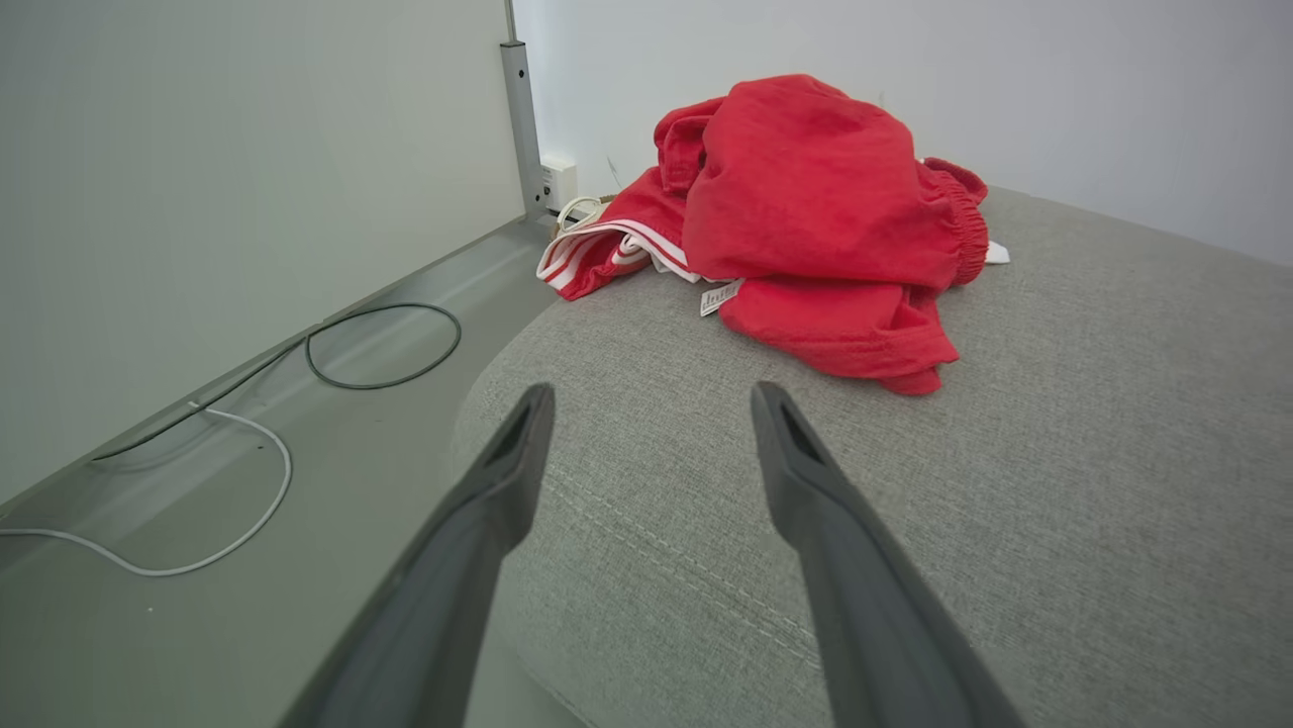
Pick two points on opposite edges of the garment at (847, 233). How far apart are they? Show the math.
True size ≈ 21.3 cm
Edges: (643, 174), (979, 271)
Size in pixels = √((979 − 643)² + (271 − 174)²) = 350 px
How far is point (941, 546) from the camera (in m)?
0.175
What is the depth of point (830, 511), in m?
0.073
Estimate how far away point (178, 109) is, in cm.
45.2
